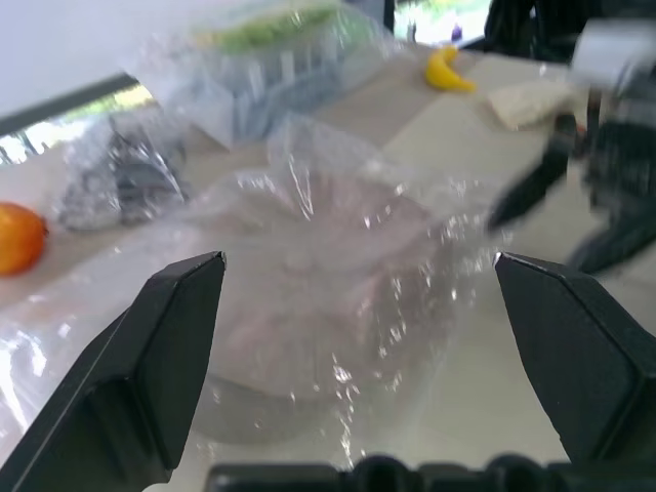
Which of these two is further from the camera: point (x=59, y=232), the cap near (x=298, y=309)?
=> point (x=59, y=232)
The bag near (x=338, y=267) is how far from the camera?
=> approximately 33.0cm
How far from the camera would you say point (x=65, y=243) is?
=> approximately 36.3cm
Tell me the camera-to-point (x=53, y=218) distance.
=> approximately 36.3cm
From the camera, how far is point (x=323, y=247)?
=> approximately 34.1cm
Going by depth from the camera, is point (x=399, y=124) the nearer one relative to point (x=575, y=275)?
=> no
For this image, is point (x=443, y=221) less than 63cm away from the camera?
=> yes
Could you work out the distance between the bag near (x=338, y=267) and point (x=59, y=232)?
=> approximately 25.3cm
